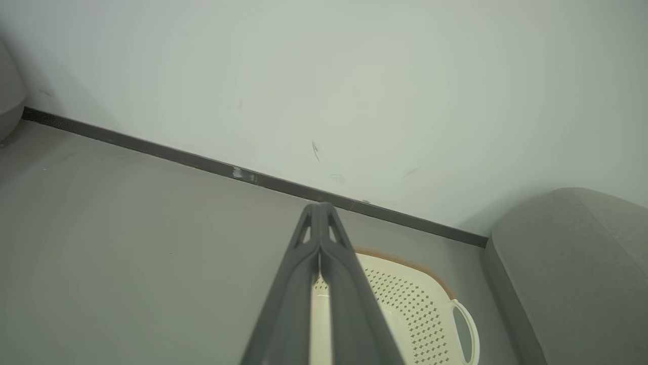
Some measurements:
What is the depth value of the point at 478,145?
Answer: About 55.6 centimetres.
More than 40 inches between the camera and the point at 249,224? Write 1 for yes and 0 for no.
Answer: 0
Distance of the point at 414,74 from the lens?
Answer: About 47.9 centimetres.
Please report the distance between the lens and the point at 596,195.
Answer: About 49.2 centimetres.
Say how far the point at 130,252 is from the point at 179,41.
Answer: About 43.1 centimetres.
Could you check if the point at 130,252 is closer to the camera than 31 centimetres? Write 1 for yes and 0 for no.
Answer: 0
